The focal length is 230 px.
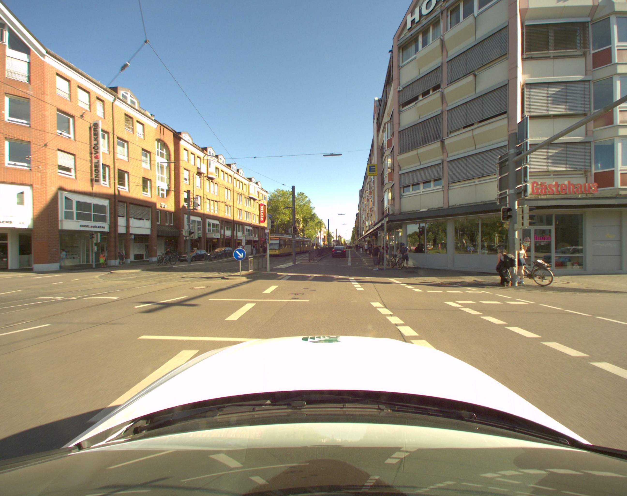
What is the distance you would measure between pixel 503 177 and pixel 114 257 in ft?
105

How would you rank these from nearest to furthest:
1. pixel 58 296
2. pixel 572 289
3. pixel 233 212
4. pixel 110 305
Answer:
1. pixel 110 305
2. pixel 58 296
3. pixel 572 289
4. pixel 233 212

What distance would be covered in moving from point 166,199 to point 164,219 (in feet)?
9.03

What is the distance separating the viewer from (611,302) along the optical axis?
659 cm

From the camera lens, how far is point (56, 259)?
19.1 m

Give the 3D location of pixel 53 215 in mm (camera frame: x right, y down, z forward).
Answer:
(-21312, -2501, 18936)

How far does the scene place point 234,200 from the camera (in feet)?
160

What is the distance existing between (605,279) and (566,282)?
229 centimetres

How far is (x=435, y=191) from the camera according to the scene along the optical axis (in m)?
14.9

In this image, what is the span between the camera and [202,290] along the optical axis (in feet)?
27.4

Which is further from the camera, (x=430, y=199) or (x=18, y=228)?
(x=18, y=228)

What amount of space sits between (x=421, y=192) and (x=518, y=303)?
10723 millimetres

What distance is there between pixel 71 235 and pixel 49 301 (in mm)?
25231

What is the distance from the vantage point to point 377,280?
10839 mm

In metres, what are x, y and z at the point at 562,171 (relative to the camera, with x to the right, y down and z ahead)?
(12.58, -3.80, 12.08)

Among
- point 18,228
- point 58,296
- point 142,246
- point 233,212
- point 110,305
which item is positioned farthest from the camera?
point 233,212

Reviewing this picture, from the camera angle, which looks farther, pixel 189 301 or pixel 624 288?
pixel 624 288

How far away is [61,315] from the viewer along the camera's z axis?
5.46 meters

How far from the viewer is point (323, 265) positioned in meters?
19.0

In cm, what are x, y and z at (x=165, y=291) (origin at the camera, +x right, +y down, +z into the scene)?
(-538, 155, 828)

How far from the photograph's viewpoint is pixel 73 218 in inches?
782

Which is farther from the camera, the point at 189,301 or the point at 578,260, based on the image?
the point at 578,260

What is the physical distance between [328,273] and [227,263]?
11702mm
